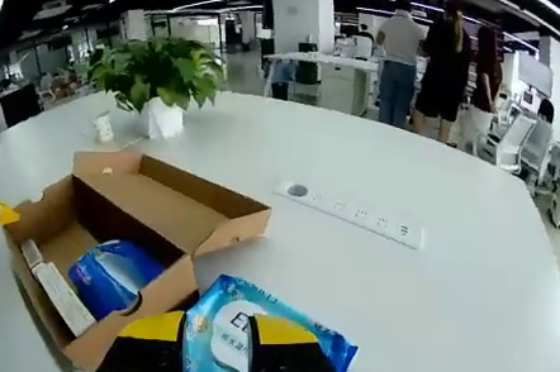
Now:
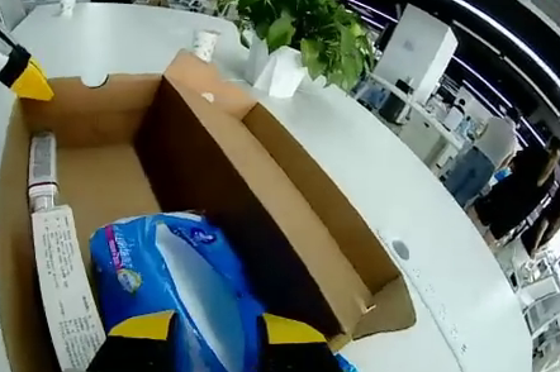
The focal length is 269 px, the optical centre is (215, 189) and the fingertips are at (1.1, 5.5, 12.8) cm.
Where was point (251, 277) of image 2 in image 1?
[149, 254]
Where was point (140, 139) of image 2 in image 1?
[80, 217]
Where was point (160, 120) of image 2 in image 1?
[83, 200]
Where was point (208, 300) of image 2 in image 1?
[126, 271]
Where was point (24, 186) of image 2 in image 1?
[28, 269]
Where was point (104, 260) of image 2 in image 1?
[75, 277]
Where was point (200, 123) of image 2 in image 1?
[102, 195]
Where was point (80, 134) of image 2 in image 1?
[45, 231]
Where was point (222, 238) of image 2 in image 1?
[129, 242]
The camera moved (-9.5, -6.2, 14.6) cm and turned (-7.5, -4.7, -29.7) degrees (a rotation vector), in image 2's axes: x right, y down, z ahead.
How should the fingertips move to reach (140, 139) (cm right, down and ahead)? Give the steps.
Match in image 1: (80, 217)
Lens distortion: too large to triangulate
Depth ≈ 30.5 cm
Right of the camera ≈ -8.9 cm
Down from the camera ≈ -5.9 cm
From the fingertips = (right, down, depth) − fingertips = (-8.9, -5.9, 30.5) − (1.1, 5.5, 12.8) = (-10.0, -11.4, 17.7) cm
Between the fingers? no
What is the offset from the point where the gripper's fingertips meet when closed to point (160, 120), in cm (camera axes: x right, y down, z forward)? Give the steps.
Match in image 1: (83, 200)
Lens distortion: too large to triangulate
Depth ≈ 27.2 cm
Right of the camera ≈ -5.8 cm
Down from the camera ≈ -7.3 cm
From the fingertips = (right, down, depth) − fingertips = (-5.8, -7.3, 27.2) − (1.1, 5.5, 12.8) = (-6.9, -12.8, 14.4) cm
Between the fingers? no
